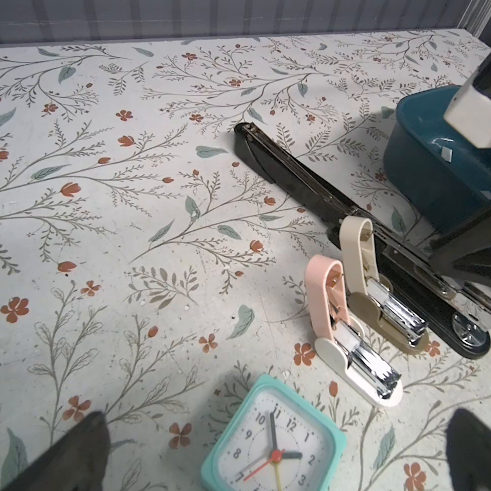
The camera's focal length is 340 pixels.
[request] Tell me the move, in the camera's own directions (left/right, up/down, forward/back), that brings the mint alarm clock at (274, 456) to where the beige stapler at (361, 256) is. I need it in centimetres. A rough figure will do. Positive means right and down and forward.
[reply] +6, -10, +7
[request] Is my hand over to the left of the pink stapler at (327, 299)?
[reply] yes
[request] Assess: does a 20cm forward motion of the gripper take the fingertips past the pink stapler at (327, 299)?
[reply] yes
[request] To bring the mint alarm clock at (274, 456) over to the pink stapler at (327, 299), does the robot need to move it down or up in the image?
[reply] up
